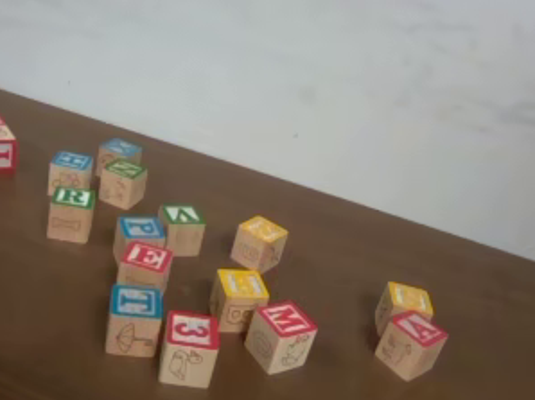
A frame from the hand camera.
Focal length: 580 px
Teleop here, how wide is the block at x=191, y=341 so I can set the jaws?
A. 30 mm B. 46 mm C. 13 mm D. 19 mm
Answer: A
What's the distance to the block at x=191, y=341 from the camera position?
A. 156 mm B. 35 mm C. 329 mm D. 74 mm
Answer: C
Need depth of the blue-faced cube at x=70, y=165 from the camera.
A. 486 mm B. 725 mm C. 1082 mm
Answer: A
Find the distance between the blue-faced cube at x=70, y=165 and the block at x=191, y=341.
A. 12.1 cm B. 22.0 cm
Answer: B
